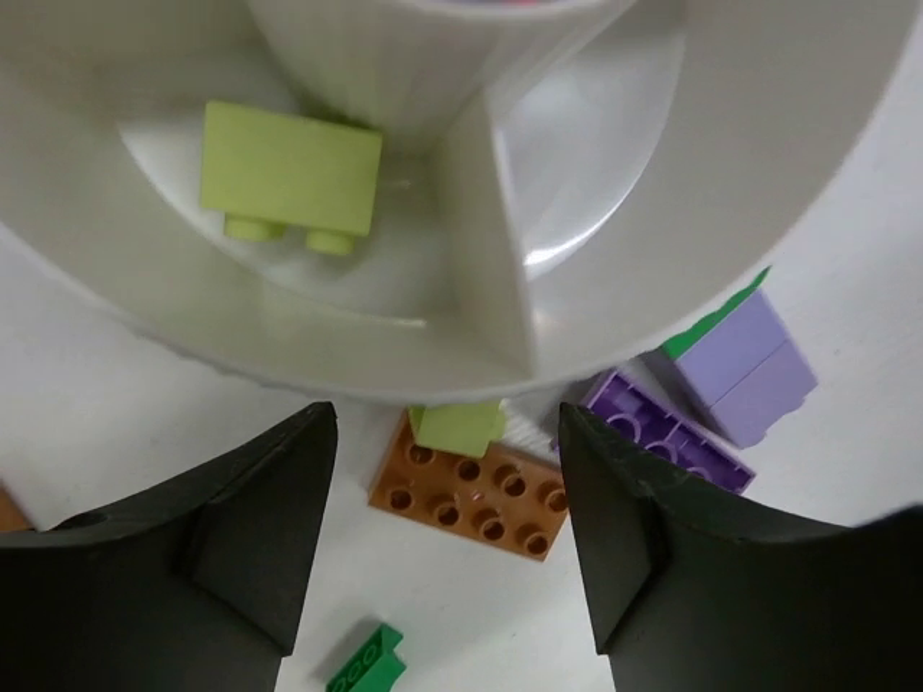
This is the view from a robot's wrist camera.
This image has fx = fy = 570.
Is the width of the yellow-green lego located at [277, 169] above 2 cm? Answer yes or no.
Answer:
yes
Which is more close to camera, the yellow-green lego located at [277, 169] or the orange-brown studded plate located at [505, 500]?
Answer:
yellow-green lego
